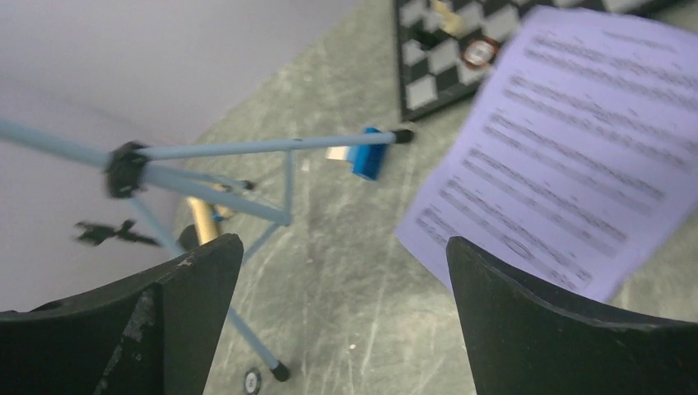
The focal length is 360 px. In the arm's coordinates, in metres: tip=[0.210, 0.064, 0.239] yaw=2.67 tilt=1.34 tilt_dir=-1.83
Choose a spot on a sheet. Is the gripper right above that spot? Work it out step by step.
Sheet: at (560, 184)
Going straight down, the gripper lands at: (531, 293)
Gap right in the picture ≈ 0.041 m
Gap up in the picture ≈ 0.093 m
Picture right, in the arm's axes = (cos(yaw), sin(yaw)) = (cos(2.67), sin(2.67)) = (-0.891, 0.454)
Picture up, in the arm's axes = (-sin(yaw), cos(yaw)) = (-0.454, -0.891)
Move = gap right × picture right + gap up × picture up = 0.041 × (-0.891, 0.454) + 0.093 × (-0.454, -0.891) = (-0.079, -0.064) m
Target = tip + move = (0.210, 0.064) + (-0.079, -0.064) = (0.131, 0.000) m
Distance to move = √((-0.079)² + (-0.064)²) = 0.102 m
Lined up (within 0.02 m)? 0.102 ≥ 0.02, so no
